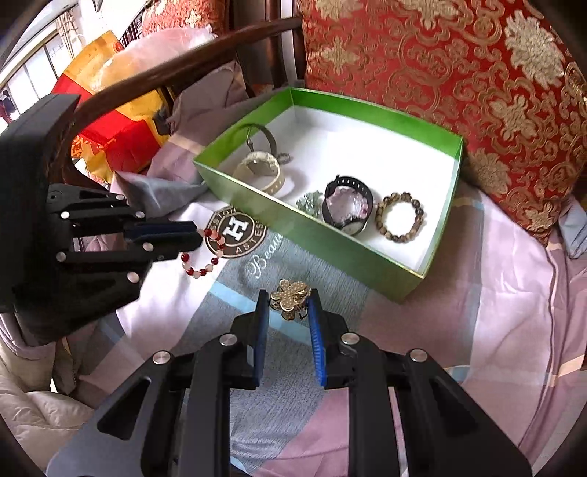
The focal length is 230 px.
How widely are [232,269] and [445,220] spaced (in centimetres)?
21.5

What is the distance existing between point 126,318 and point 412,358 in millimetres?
303

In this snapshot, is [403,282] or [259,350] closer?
[259,350]

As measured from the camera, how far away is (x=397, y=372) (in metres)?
0.063

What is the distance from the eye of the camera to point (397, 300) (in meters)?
0.188

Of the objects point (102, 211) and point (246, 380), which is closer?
point (246, 380)

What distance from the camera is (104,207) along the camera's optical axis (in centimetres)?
12.8

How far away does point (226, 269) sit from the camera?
0.242m

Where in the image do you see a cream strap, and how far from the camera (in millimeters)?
(261, 171), 294 millimeters

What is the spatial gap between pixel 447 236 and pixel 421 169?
0.338 feet

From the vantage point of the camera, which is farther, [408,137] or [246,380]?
[408,137]

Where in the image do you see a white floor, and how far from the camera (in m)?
(417, 247), 0.213 m

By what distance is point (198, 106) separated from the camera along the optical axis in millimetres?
263

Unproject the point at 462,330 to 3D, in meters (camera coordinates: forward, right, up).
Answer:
(0.156, 0.167, -0.088)

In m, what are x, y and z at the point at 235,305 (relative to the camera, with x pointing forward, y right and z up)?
(0.218, -0.056, -0.067)

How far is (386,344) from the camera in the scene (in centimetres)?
17.4

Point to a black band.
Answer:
(349, 206)

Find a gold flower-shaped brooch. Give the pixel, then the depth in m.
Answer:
(290, 293), 0.117 m

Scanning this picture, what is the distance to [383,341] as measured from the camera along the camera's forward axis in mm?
176

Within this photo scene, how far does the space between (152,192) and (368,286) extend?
0.291 m

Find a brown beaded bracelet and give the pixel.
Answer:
[401, 215]

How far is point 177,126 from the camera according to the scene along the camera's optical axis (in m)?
0.269

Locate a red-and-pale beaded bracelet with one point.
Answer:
[203,252]
